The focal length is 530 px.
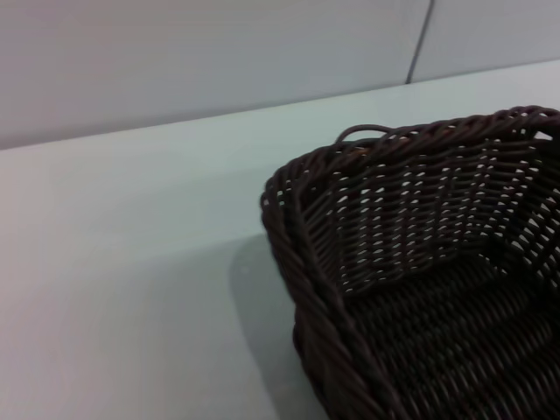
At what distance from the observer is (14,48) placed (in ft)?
1.368

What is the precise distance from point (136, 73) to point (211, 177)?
0.111 metres

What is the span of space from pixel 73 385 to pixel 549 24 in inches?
23.90

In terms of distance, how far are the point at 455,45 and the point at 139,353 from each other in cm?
45.2

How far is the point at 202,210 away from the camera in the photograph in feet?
1.503

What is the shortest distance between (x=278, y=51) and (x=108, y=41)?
0.155 metres

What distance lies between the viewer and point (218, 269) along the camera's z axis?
1.369ft

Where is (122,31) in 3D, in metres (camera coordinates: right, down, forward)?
(-0.123, -0.147, 0.436)

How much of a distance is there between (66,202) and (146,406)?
7.79 inches

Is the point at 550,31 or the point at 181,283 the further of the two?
the point at 550,31

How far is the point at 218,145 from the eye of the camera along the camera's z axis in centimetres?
51.8

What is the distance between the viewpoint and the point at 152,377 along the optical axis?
0.356 meters

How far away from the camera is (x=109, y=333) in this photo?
37.5 centimetres

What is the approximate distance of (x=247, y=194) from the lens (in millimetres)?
474

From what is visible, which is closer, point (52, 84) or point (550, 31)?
point (52, 84)

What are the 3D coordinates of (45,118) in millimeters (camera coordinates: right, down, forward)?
(-203, -83, 477)

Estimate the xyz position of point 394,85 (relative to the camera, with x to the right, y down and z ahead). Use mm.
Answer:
(134, -143, 601)

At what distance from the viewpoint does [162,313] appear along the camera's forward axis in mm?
388

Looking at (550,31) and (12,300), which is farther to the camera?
(550,31)

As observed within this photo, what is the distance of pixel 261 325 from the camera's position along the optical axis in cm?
38.7

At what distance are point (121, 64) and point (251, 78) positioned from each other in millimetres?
125
